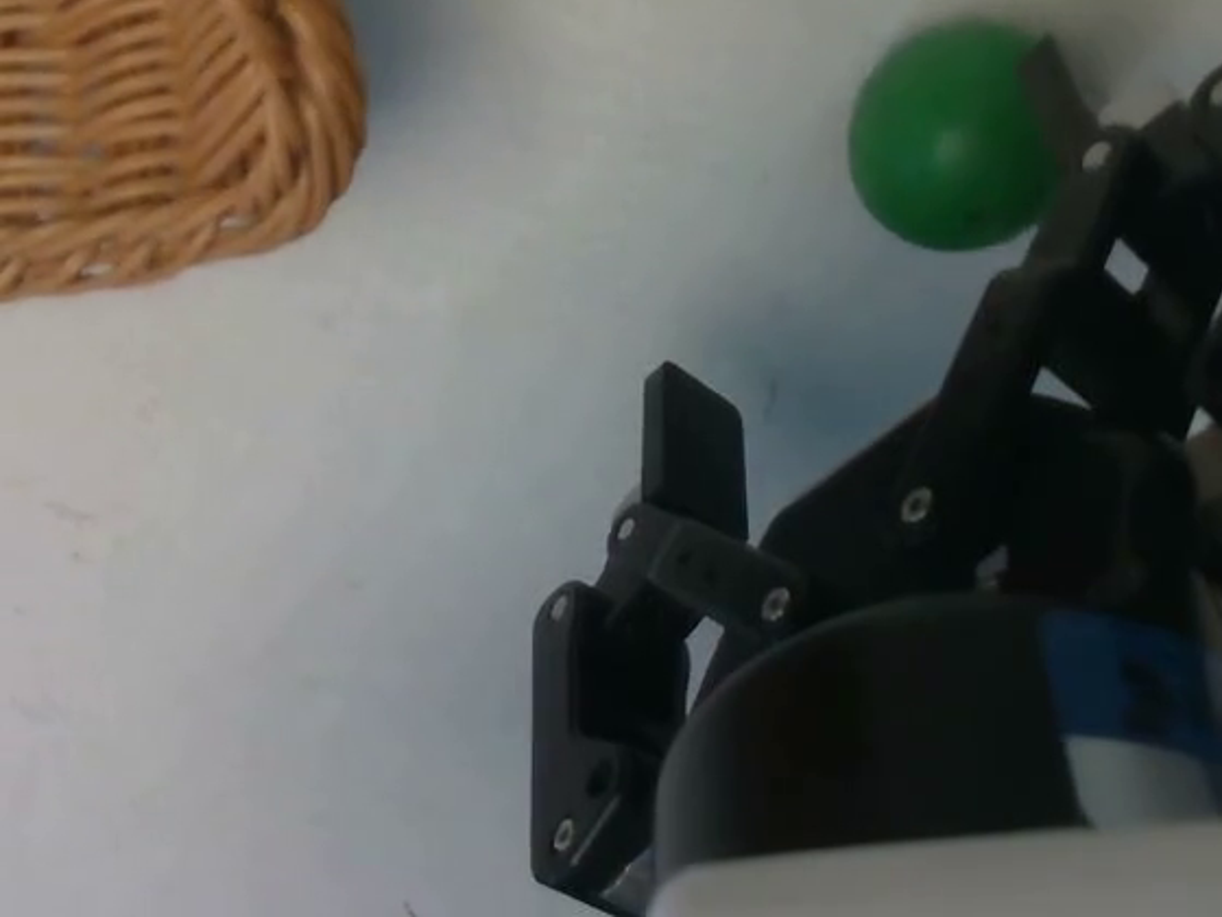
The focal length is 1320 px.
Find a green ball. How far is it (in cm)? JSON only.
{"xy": [952, 169], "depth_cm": 24.4}
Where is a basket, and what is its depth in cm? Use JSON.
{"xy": [182, 86], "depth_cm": 22.6}
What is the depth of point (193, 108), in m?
0.223
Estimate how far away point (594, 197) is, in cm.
29.2
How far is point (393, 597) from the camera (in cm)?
38.5
